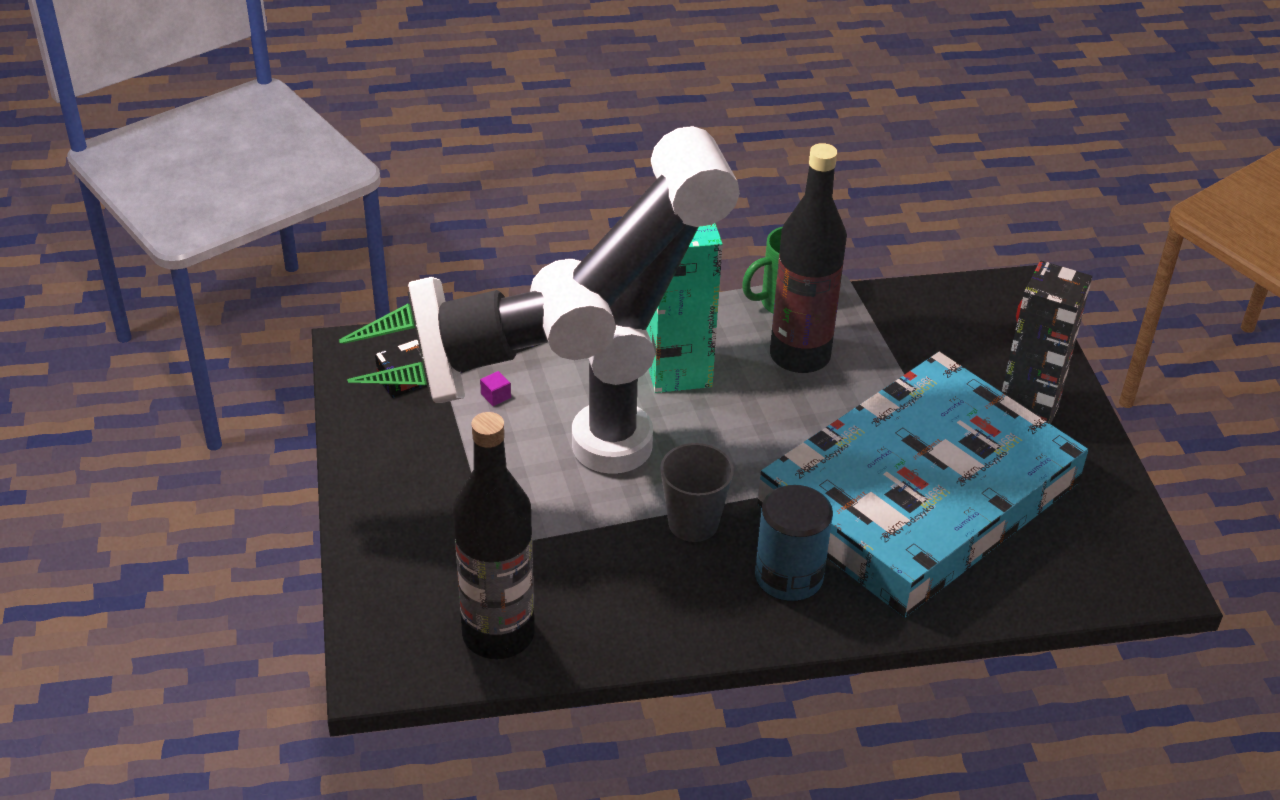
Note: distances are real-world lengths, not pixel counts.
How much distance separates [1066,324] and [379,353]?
0.80 meters

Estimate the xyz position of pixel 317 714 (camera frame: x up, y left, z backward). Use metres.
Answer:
(-0.509, 0.522, -2.790)

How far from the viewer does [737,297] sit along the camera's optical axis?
2.21 m

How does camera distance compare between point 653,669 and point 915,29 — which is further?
point 915,29

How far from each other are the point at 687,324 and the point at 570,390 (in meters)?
0.17

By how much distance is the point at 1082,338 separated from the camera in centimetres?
351.9

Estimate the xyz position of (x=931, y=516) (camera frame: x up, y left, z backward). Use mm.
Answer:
(-126, -315, -1861)

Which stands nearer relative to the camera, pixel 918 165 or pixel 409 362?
pixel 409 362

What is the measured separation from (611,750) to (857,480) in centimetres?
101.7

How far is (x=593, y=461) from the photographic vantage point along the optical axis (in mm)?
1962

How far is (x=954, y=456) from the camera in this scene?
192.9 cm

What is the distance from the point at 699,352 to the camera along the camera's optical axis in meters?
2.04

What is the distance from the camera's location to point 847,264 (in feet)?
12.07

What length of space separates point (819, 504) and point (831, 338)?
0.35 metres

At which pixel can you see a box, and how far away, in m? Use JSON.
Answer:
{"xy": [1045, 338], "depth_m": 1.941}

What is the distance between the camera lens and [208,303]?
353.4 centimetres

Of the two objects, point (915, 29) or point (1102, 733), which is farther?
point (915, 29)

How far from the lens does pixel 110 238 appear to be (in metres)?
3.68
